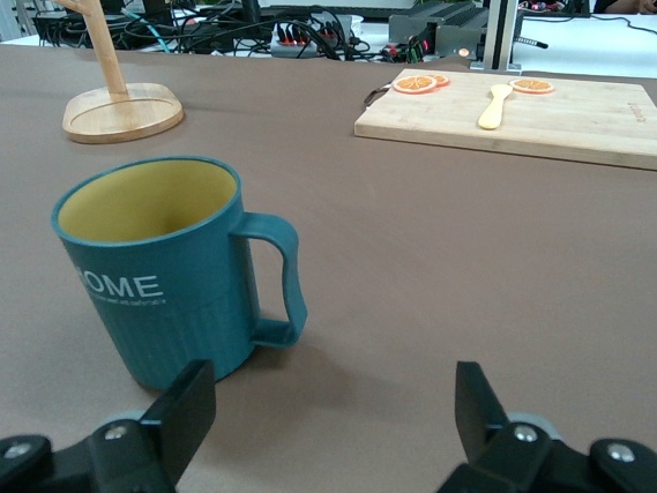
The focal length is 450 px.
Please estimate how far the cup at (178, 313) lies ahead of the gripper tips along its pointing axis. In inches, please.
1.5

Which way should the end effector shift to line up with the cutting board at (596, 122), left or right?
right

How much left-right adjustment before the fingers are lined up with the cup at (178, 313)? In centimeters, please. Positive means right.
-7.2

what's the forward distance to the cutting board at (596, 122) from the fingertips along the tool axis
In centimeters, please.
33.4

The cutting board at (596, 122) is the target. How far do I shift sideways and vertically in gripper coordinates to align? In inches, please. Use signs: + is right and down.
[10.4, -5.5]

